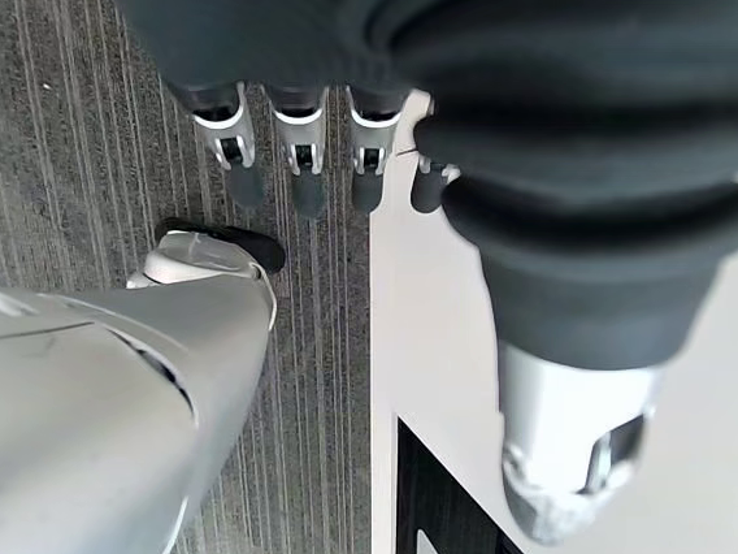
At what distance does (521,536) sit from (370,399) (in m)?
0.392

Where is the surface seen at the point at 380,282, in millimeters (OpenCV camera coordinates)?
(18, 9, 671)

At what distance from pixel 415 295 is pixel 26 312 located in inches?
17.54

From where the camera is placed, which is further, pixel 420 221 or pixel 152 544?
pixel 420 221

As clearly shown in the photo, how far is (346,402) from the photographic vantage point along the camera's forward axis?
0.727 meters

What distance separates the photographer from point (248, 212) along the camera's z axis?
0.626 metres

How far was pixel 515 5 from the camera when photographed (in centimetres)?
4.1

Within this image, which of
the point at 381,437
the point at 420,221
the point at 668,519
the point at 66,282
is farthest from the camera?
the point at 381,437

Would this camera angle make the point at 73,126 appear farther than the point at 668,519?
Yes

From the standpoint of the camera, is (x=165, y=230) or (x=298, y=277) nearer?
(x=165, y=230)

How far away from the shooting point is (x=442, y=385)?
49.9 cm

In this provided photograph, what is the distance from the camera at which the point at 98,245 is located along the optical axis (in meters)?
0.576

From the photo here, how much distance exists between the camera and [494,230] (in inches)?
2.26

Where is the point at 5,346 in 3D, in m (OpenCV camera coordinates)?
(-0.112, 0.022, 0.124)

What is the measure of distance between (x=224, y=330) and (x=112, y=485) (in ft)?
0.399

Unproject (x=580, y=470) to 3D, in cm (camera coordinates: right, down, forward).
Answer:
(3.5, 3.2, 6.8)

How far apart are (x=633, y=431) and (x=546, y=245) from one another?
37 mm

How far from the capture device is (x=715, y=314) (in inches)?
8.46

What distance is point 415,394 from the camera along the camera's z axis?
57.1cm

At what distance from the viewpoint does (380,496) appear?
2.474 ft

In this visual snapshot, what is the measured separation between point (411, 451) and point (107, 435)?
1.769 feet

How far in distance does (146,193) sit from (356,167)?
535 millimetres

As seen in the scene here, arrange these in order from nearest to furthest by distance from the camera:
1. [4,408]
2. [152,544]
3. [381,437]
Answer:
[4,408] → [152,544] → [381,437]
